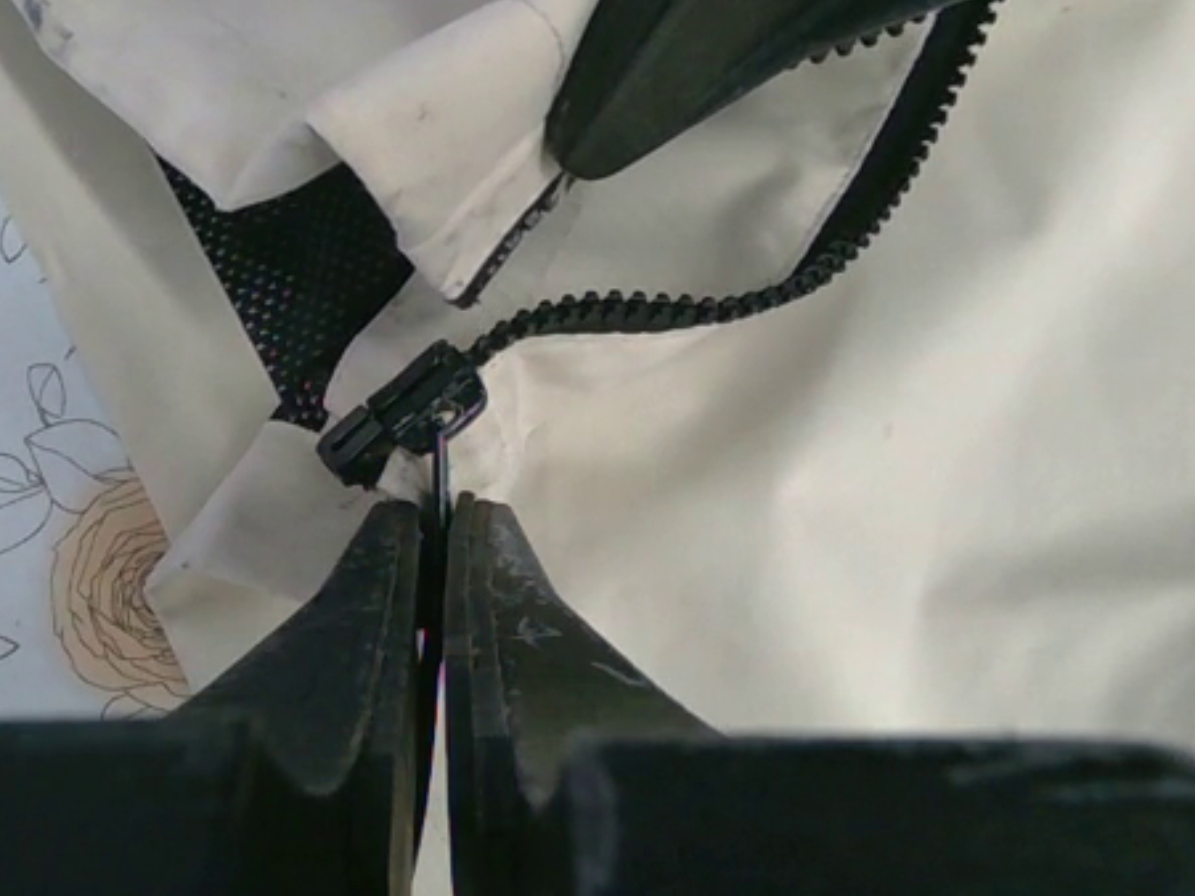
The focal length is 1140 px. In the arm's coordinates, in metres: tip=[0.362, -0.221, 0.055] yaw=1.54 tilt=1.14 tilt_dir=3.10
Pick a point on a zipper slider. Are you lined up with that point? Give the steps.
Zipper slider: pixel (396, 422)
Going straight down, the gripper lands at: (448, 561)
Offset right in the image: about -0.006 m
Offset up in the image: about 0.011 m
Image right, in the arm's axes = (cos(yaw), sin(yaw)) = (cos(1.54), sin(1.54)) = (0.031, 1.000)
Image up, in the arm's axes = (-sin(yaw), cos(yaw)) = (-1.000, 0.031)
Move = offset right * image right + offset up * image up = -0.006 * (0.031, 1.000) + 0.011 * (-1.000, 0.031) = (-0.011, -0.006) m
New position = tip + move = (0.362, -0.221) + (-0.011, -0.006) = (0.351, -0.227) m
Length of the move = sqrt((-0.011)^2 + (-0.006)^2) = 0.013 m
Lined up (within 0.02 m)? 0.013 < 0.02, so yes
